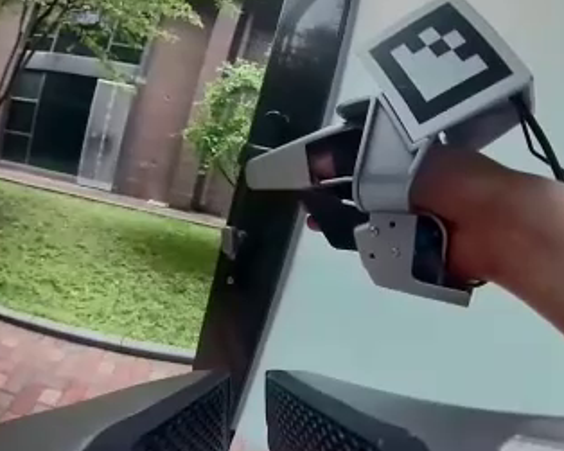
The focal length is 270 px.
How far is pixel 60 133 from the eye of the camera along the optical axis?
196.70 inches

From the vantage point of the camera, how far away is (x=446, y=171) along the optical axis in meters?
0.121

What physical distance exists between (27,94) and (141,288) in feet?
21.918

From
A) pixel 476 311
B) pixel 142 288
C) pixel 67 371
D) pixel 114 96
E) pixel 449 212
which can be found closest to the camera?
pixel 449 212

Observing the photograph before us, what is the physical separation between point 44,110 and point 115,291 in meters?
6.206

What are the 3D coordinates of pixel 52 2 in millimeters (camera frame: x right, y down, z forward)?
(-2546, -2663, 1932)

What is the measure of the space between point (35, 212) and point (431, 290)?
4206mm

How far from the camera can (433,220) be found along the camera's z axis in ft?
0.433

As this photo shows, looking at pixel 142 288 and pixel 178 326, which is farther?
pixel 142 288

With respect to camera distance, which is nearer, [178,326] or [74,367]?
[74,367]

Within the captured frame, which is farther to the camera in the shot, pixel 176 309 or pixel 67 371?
pixel 176 309

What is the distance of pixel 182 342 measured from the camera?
1579mm

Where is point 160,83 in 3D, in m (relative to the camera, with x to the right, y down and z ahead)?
(-2.710, -3.322, 5.428)

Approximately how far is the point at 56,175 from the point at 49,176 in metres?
0.179

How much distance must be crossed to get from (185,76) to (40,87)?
3694mm

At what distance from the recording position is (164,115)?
5.593 metres

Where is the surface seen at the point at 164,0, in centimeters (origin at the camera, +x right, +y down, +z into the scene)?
(-114.5, -237.7, 218.1)

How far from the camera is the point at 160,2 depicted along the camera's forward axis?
216.7 centimetres

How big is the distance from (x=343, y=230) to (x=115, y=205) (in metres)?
5.236

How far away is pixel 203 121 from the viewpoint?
289.5 centimetres

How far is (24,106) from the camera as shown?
4.540 m

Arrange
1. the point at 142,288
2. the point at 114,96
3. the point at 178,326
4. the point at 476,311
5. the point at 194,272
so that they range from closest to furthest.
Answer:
the point at 476,311 < the point at 178,326 < the point at 142,288 < the point at 194,272 < the point at 114,96

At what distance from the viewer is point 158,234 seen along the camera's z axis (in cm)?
359.0
